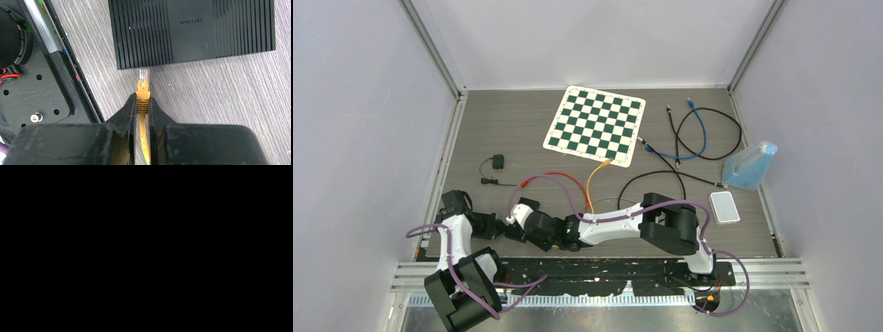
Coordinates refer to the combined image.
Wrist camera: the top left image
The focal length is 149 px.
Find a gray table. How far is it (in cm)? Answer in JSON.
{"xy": [223, 89], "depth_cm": 15.8}
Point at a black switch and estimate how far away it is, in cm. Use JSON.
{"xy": [192, 31], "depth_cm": 12.8}
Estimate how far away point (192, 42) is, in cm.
13.0
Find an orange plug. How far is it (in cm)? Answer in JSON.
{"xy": [143, 98], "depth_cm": 13.2}
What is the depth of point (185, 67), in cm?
15.7
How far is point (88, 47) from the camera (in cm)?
15.9
